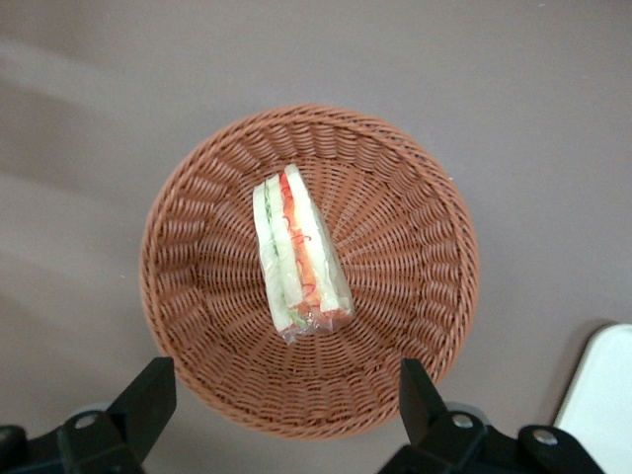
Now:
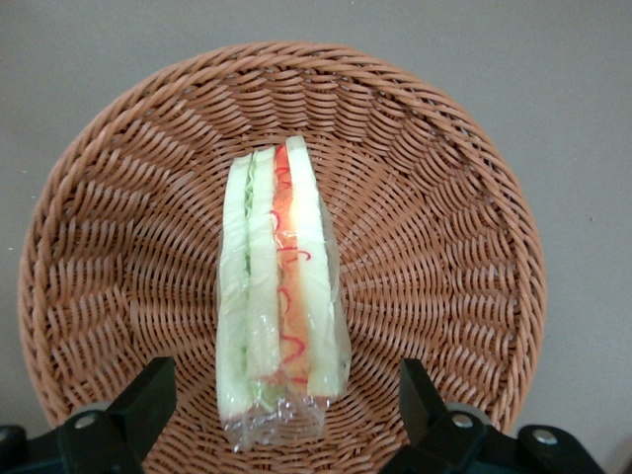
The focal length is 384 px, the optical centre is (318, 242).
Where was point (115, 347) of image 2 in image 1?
[202, 326]
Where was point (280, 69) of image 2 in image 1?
[271, 127]
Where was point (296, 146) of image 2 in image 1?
[291, 171]
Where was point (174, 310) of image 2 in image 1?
[235, 295]
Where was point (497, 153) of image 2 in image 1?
[420, 148]
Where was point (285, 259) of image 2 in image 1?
[297, 242]
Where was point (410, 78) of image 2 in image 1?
[353, 114]
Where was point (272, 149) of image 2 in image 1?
[276, 176]
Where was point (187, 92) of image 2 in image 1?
[217, 154]
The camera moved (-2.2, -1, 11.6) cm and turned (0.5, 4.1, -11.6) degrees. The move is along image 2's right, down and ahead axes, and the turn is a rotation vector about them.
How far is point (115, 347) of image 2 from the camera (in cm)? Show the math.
Same point in image 1: (202, 326)
Lens distortion: small
Corrected for the turn = (202, 326) rotated by (-0.5, -4.1, 11.6) degrees = (156, 303)
Parallax in y = 303 - 347 = -44 px
Pixels from centre = 303 - 242 = 61 px
Depth = (focal length × move down - pixels from centre × move ahead) / parallax = (384 × (-1) - 61 × 11.6) / (-44) = (-384 - 707.6) / (-44) = -1091.6 / (-44) = 24.8 cm
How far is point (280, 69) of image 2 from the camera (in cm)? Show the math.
Same point in image 1: (271, 127)
Lens distortion: small
Corrected for the turn = (271, 127) rotated by (-0.5, -4.1, 11.6) degrees = (267, 120)
Parallax in y = 120 - 69 = 51 px
Pixels from centre = 120 - 242 = -122 px
Depth = (focal length × move down - pixels from centre × move ahead) / parallax = (384 × (-1) - (-122) × 11.6) / 51 = (-384 - (-1415.2)) / 51 = 1031.2 / 51 = 20.2 cm
